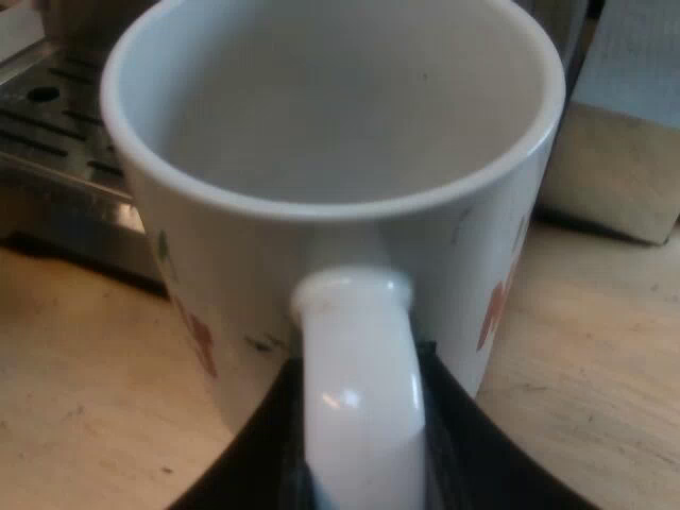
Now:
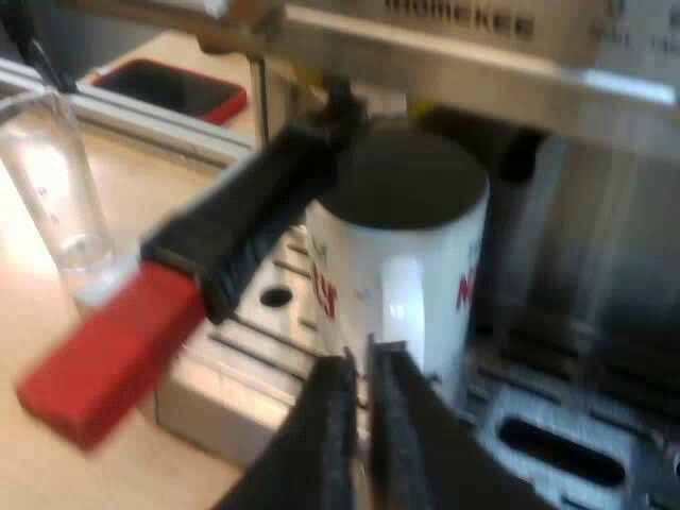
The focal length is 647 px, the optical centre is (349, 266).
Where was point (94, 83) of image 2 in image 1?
out of view
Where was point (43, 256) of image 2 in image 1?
out of view
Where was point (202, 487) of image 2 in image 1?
out of view
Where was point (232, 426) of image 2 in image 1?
out of view
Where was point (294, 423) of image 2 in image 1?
on the gripper
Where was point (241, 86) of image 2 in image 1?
out of view
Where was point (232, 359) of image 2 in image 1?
out of view
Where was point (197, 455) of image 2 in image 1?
out of view
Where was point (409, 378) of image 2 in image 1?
on the gripper
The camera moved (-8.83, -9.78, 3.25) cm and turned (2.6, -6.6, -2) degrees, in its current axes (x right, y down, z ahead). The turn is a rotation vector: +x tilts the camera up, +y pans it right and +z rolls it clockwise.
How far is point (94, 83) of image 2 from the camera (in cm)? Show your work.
Same point in image 1: out of view, so can't triangulate
Depth by eye ≈ 65.0 cm
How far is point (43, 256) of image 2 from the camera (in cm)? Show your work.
Same point in image 1: out of view, so can't triangulate
Depth by eye ≈ 47.5 cm
